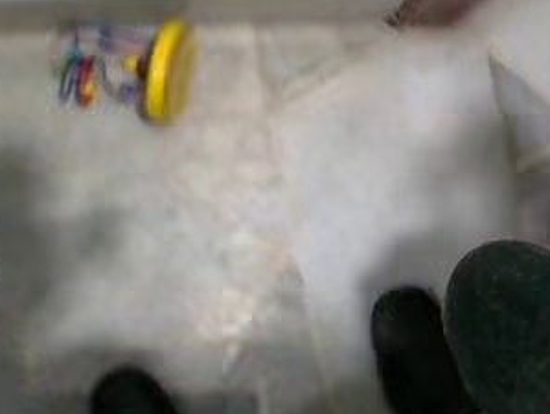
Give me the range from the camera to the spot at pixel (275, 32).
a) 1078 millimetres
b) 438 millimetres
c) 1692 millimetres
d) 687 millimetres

d)

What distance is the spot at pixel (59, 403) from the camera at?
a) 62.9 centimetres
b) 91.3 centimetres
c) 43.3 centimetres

a)

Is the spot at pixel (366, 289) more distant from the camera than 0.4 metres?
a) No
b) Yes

b)

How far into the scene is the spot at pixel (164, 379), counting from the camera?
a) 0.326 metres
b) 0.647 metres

b)

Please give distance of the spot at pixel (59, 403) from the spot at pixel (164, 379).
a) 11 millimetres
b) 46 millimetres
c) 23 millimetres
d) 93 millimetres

d)

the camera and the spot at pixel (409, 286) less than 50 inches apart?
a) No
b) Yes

b)

